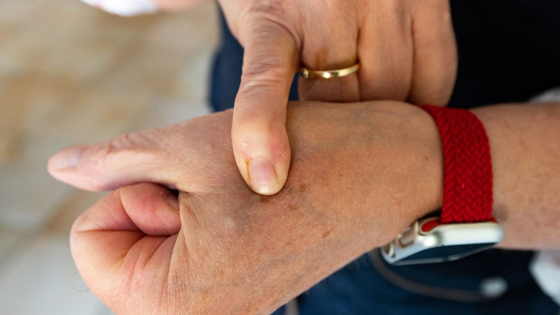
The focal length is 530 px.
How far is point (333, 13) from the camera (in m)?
0.19
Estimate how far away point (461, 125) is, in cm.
18.1
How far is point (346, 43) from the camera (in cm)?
19.4
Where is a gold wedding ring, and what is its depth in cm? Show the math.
Location: (328, 73)
Edge pixels: (301, 74), (359, 68)
Span in the image = √((359 - 301)² + (74 - 68)²) = 58 px
Physical span ≈ 2.1 cm
Distance = focal length · physical span / span in the image = 530 · 2.1 / 58 = 19.2 cm
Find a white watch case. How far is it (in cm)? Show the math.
Location: (440, 241)
Edge pixels: (380, 250), (502, 231)
Span in the image = √((502 - 380)² + (250 - 231)²) = 123 px
Physical span ≈ 4.1 cm
Distance = focal length · physical span / span in the image = 530 · 4.1 / 123 = 17.7 cm
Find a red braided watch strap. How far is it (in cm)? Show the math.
Location: (463, 165)
Edge pixels: (454, 108), (472, 221)
Span in the image = √((472 - 454)² + (221 - 108)²) = 114 px
Physical span ≈ 3.8 cm
Distance = focal length · physical span / span in the image = 530 · 3.8 / 114 = 17.7 cm
